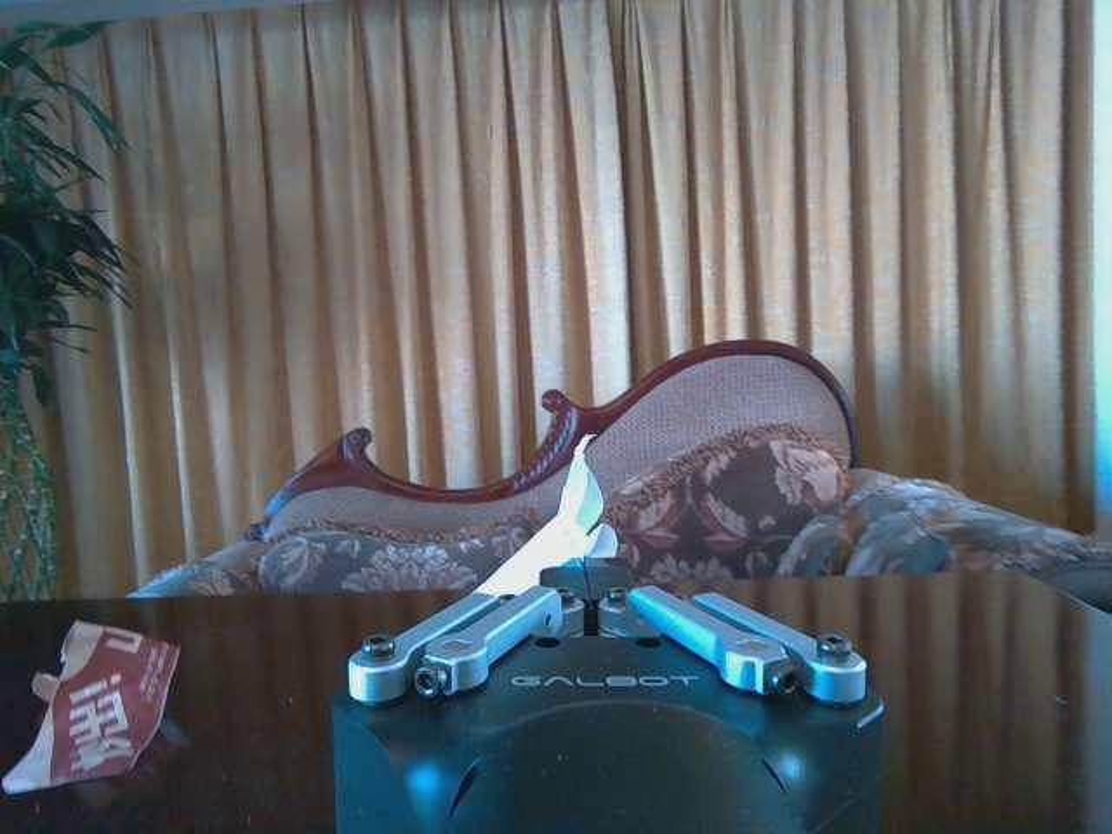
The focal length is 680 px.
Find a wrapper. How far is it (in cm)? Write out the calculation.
Location: (94, 704)
Edge pixels: (71, 783), (122, 629)
Size in the image = √((122 − 71)² + (783 − 629)²) = 162 px
Physical size ≈ 10.3 cm
Depth = focal length × physical size / size in the image = 680 × 10.3 / 162 = 43.2 cm
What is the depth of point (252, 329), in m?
2.474
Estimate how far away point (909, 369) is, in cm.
237.0
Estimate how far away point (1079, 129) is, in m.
2.228
